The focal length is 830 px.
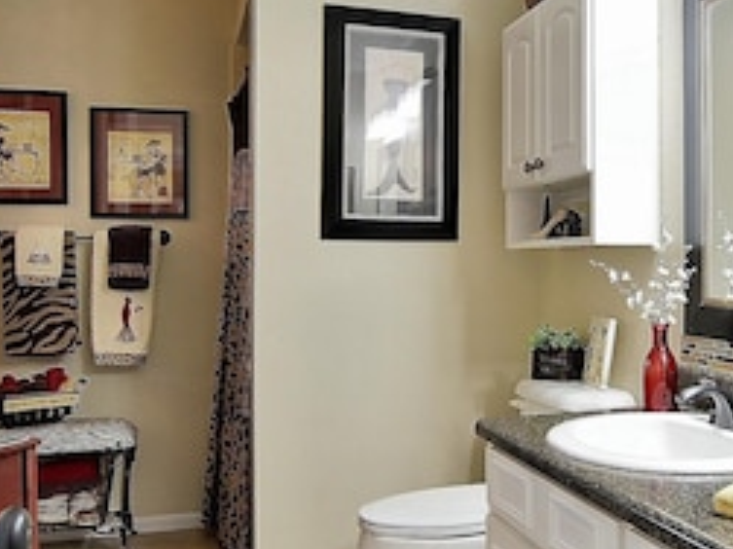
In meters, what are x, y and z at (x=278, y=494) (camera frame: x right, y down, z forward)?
(-0.28, 0.76, 2.94)

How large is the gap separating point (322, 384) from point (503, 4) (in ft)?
5.14

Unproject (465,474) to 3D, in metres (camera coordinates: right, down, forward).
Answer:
(0.39, 0.75, 3.10)

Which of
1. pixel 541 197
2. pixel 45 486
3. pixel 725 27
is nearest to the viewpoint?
pixel 725 27

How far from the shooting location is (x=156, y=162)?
4.01 meters

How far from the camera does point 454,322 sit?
3066 mm

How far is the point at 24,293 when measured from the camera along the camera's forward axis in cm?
377

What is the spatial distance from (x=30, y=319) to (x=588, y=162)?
103 inches

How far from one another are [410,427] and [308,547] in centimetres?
54

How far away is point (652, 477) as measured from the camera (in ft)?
4.55

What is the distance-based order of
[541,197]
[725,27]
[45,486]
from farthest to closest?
[45,486], [541,197], [725,27]

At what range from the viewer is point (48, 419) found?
12.1ft

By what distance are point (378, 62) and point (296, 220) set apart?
2.11 feet

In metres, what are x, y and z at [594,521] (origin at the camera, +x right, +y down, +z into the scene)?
(0.40, 0.43, 1.40)

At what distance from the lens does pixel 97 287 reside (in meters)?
3.84

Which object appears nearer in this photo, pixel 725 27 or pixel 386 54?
pixel 725 27

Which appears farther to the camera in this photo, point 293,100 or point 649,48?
point 293,100

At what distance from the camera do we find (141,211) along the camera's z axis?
13.1ft

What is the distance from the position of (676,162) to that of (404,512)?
4.16 ft

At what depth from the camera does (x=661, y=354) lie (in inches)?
80.2

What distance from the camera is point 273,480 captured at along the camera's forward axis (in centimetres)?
293

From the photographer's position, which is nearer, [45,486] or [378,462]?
[378,462]

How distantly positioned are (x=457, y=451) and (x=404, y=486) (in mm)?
231
